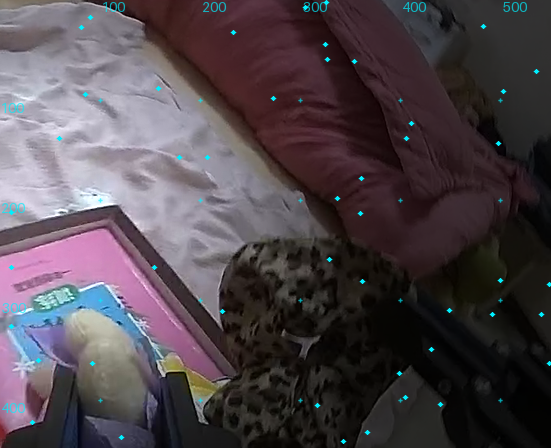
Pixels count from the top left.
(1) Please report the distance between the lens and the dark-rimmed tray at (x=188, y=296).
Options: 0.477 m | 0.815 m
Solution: 0.477 m
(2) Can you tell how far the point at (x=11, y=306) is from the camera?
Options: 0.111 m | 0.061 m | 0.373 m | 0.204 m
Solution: 0.373 m
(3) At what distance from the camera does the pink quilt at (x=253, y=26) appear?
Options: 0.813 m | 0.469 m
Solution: 0.813 m
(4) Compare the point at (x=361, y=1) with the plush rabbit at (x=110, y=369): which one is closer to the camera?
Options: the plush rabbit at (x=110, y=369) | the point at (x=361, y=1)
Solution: the plush rabbit at (x=110, y=369)
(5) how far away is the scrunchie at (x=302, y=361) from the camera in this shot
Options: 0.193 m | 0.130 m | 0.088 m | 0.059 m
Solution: 0.193 m
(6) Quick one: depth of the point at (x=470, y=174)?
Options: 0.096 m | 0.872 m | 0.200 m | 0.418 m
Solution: 0.872 m
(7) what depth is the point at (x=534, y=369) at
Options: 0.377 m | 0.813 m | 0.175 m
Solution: 0.175 m
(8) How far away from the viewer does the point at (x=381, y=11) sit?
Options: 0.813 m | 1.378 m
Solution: 0.813 m
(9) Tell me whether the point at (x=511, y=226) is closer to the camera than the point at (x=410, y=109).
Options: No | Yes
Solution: No
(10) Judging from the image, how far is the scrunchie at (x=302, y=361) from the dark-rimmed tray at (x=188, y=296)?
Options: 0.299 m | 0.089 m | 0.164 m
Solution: 0.299 m
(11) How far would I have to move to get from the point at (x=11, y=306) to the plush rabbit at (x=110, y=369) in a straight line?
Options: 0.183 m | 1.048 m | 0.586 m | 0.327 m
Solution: 0.327 m
